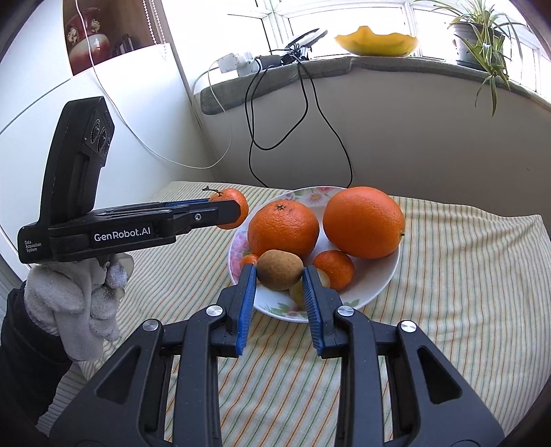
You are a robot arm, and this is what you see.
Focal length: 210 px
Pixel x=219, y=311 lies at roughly 0.077 m from the camera.
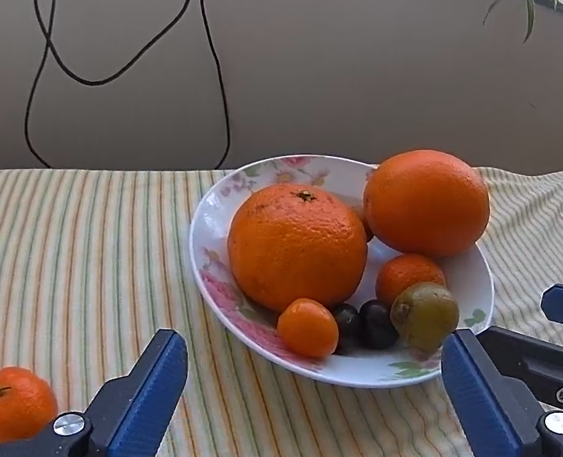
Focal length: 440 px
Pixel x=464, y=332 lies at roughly 0.107 m from the camera.
